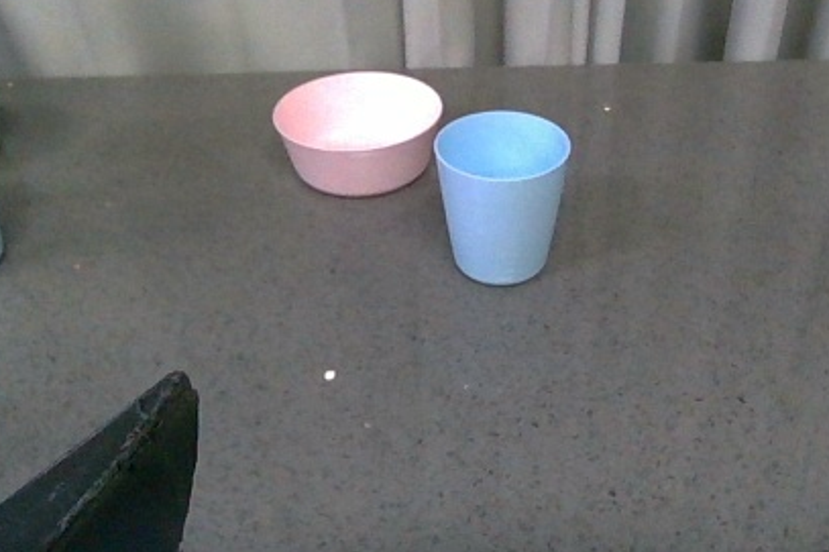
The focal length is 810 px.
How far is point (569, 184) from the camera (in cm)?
57.7
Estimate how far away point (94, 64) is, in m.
0.735
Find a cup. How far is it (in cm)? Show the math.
Location: (500, 159)
Edge pixels: (502, 111), (502, 284)
Apparent size = 284 - 111 = 173 px
True size ≈ 10.5 cm
Depth = focal length * true size / apparent size = 810 * 10.5 / 173 = 49.2 cm
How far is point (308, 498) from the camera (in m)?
0.359
